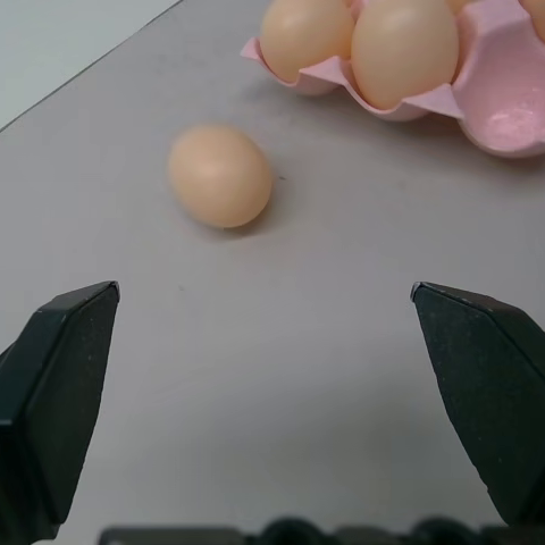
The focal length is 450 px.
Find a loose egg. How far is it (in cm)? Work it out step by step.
Location: (218, 176)
Edges: (178, 135), (258, 215)
Span in the image = sqrt((258 - 178)^2 + (215 - 135)^2) = 113 px
Actual span: about 4.5 cm
Depth = focal length * actual span / span in the image = 450 * 4.5 / 113 = 17.9 cm
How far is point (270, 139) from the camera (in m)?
0.203
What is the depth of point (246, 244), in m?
0.181
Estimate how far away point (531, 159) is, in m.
0.163
